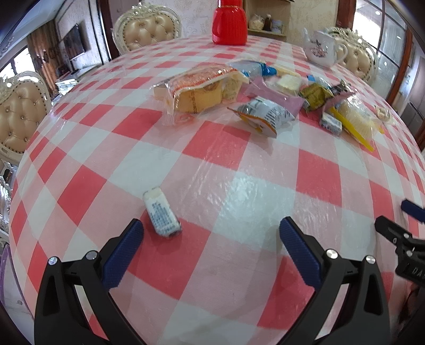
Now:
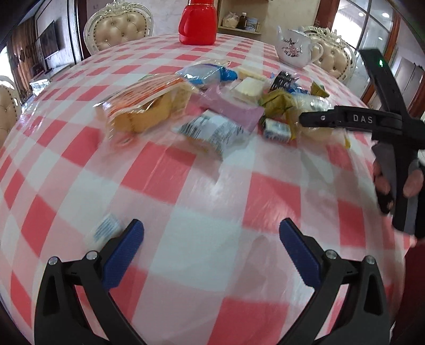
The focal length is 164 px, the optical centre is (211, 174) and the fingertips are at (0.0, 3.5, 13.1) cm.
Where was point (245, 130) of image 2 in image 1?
[291, 114]
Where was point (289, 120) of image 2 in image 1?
[328, 110]
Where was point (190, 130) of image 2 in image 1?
[246, 110]
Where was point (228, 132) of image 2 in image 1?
[279, 114]
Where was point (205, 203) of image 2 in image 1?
[263, 170]
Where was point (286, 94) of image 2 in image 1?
[324, 87]
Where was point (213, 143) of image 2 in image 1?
[267, 121]
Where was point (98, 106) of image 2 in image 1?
[158, 86]
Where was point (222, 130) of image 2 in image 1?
[273, 112]
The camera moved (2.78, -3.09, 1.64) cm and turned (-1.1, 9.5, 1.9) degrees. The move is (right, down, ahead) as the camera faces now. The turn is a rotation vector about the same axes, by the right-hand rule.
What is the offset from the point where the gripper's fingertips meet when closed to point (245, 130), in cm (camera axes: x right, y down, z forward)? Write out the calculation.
Same point in image 1: (291, 114)
Lens distortion: too large to triangulate
Estimated depth ~ 17.2 cm
Right of the camera ~ 3.7 cm
Down from the camera ~ -4.9 cm
From the fingertips = (right, down, depth) - fingertips = (3.7, -4.9, 17.2) - (0.0, 3.5, 13.1) = (3.7, -8.4, 4.1) cm
Between the fingers? no
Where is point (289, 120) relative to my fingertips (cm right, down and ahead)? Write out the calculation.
Same point in image 1: (328, 110)
Lens distortion: too large to triangulate
Estimated depth ~ 18.8 cm
Right of the camera ~ 10.1 cm
Down from the camera ~ -7.1 cm
From the fingertips = (right, down, depth) - fingertips = (10.1, -7.1, 18.8) - (0.0, 3.5, 13.1) = (10.1, -10.6, 5.7) cm
Between the fingers? no
